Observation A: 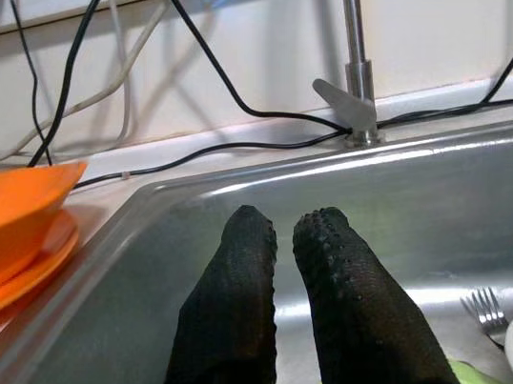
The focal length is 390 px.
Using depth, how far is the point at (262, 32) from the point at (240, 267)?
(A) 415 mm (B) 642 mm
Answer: A
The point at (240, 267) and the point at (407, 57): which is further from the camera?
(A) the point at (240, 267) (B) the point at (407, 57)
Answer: B
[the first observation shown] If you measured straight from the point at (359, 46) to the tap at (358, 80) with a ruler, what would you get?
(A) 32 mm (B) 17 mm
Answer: A
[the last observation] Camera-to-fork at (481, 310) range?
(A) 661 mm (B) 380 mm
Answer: B
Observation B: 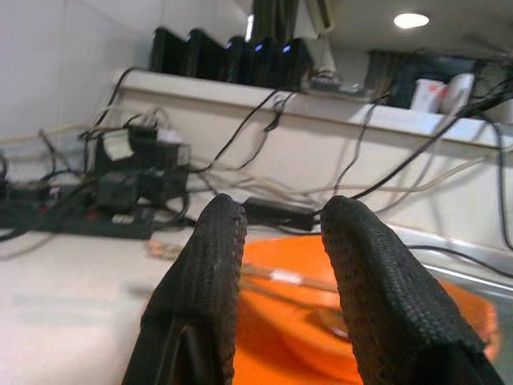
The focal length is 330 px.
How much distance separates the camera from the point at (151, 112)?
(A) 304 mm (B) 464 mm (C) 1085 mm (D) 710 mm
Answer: D
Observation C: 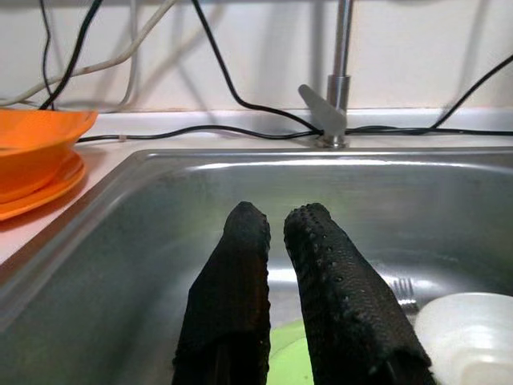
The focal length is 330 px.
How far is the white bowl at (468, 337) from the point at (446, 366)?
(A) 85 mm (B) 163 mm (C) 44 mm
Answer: C
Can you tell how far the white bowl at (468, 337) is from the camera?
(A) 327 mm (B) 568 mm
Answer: A
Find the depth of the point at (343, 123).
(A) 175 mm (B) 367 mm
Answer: B
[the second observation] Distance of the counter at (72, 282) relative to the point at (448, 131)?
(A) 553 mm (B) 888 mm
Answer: A
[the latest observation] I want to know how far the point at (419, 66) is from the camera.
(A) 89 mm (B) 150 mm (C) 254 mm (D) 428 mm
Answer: D
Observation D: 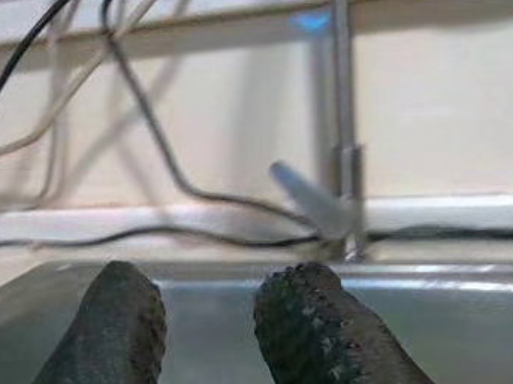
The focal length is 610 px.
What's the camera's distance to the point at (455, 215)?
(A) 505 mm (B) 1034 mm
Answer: A
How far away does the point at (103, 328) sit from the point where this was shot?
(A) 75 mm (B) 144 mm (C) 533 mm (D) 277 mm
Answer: A
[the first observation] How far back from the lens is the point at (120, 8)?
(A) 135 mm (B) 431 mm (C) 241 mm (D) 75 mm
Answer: B
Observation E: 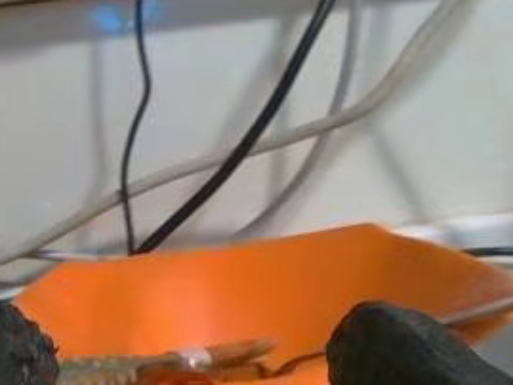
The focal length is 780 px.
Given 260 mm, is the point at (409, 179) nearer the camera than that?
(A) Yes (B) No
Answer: B
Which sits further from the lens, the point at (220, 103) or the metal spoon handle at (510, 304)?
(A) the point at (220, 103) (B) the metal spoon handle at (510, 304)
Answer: A
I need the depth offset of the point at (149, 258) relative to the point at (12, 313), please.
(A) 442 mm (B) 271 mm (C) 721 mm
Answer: B
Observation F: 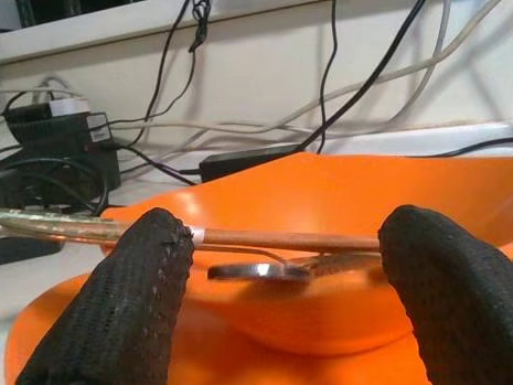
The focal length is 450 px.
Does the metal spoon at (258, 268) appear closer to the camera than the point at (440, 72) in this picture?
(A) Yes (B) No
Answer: A
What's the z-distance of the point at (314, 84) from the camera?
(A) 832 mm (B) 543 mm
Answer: B
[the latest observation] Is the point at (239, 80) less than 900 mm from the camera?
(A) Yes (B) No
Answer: A
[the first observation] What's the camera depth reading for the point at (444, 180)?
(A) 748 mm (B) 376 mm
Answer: B
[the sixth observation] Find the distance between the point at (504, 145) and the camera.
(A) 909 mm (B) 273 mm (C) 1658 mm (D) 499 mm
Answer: D
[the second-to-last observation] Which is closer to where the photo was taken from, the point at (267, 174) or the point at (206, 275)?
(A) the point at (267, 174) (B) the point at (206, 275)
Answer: B
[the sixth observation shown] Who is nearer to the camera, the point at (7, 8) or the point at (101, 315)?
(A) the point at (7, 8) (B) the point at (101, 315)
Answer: B
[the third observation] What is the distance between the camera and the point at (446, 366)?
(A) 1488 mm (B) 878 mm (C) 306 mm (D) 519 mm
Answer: C
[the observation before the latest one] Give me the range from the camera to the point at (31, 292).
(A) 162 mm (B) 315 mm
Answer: B
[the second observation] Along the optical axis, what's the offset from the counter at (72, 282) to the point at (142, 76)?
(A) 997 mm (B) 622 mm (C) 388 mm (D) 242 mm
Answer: C
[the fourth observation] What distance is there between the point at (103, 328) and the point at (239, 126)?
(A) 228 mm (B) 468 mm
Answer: B
